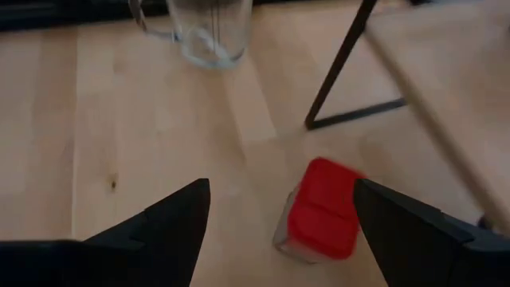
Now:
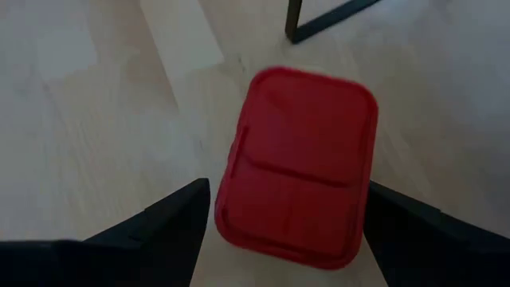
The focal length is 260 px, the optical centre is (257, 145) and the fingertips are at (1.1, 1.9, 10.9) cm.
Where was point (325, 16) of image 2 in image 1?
[338, 116]
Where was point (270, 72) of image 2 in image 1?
[320, 162]
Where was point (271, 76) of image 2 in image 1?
[320, 164]
